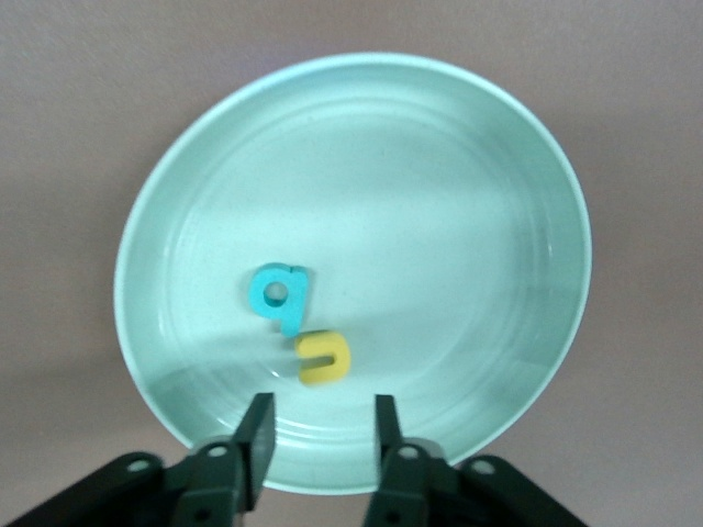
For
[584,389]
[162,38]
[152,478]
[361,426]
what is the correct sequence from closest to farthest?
[152,478] → [162,38] → [361,426] → [584,389]

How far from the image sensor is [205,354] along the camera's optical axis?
18.9 cm

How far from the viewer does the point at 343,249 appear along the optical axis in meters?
0.187

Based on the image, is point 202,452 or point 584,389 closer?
point 202,452

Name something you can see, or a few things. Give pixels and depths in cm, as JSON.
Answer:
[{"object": "green plate", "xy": [439, 199], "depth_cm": 18.6}]

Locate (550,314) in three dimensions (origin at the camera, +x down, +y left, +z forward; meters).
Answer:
(0.024, -0.094, 0.203)

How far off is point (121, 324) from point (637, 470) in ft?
1.090

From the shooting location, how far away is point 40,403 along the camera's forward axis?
7.59 inches

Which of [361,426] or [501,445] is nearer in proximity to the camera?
[361,426]

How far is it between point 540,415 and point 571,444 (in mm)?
38

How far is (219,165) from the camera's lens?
15.8cm

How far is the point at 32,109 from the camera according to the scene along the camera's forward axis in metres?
0.152

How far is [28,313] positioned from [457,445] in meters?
0.209

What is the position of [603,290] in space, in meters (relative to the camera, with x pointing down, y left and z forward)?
(0.014, -0.135, 0.228)

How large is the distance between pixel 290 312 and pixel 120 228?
77 millimetres

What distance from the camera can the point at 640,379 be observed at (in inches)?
10.14

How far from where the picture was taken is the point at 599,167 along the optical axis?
0.662 ft

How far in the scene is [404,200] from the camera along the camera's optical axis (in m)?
0.184
